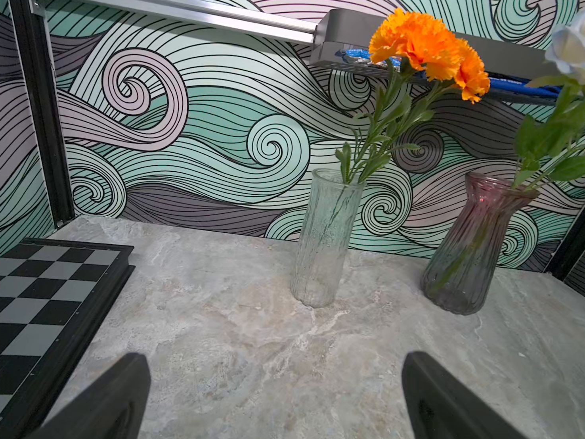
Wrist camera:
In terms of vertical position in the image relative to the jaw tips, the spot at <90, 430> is further down.
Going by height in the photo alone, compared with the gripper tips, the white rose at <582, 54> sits higher.
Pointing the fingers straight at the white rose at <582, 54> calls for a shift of 27.5 cm to the right and 10.0 cm up.
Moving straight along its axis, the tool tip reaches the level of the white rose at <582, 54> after 21.0 cm.
